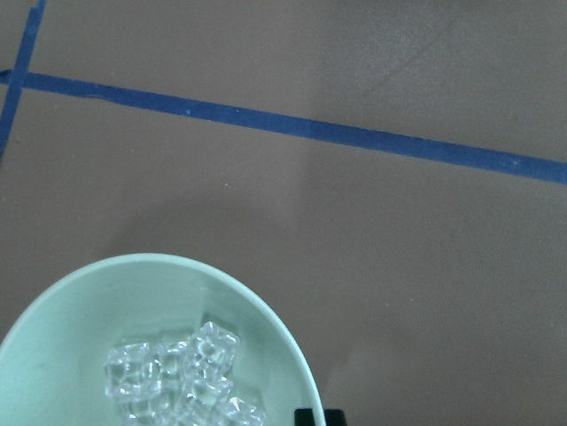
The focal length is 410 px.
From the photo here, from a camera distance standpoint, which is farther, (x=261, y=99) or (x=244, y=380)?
(x=261, y=99)

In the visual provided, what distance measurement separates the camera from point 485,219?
199 mm

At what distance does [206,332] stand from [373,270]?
8.6cm

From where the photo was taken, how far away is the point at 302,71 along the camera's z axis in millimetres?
220

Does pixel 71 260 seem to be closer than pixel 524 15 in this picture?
No

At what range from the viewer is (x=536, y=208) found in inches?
7.69

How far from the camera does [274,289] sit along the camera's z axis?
21.1 cm

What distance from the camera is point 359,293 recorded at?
20.4cm

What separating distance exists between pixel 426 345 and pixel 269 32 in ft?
0.596

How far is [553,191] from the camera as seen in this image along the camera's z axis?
7.68 inches

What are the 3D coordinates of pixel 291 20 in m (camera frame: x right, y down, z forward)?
(0.004, -0.104, 0.224)

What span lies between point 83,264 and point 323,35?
182mm

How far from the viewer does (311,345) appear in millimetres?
205

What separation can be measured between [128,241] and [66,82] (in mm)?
103

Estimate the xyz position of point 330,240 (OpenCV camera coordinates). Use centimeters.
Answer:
(2.4, 1.4, 20.9)

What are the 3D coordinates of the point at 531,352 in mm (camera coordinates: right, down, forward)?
(115, 66, 190)

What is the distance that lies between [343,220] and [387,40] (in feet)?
0.319

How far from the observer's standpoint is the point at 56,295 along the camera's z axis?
17.3cm

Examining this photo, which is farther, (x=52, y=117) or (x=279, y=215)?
(x=52, y=117)

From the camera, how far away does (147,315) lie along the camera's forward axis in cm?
18.9

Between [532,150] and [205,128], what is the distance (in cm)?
16.6
